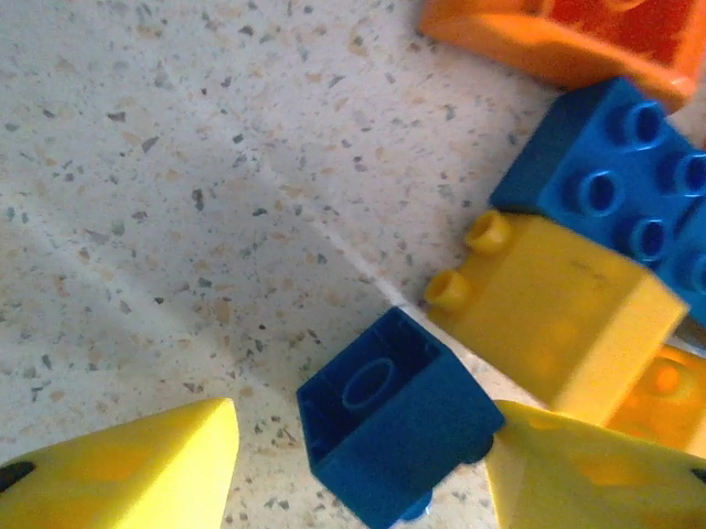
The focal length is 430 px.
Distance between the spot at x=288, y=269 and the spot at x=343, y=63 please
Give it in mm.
The distance is about 46 millimeters.

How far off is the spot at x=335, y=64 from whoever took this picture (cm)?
It's about 9.1 centimeters away.

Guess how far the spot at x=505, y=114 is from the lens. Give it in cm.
Around 10.1 centimeters.

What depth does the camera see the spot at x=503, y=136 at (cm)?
10.2 centimeters or so.

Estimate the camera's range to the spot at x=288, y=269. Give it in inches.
Depth: 3.8 inches.

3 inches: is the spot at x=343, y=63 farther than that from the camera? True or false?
true

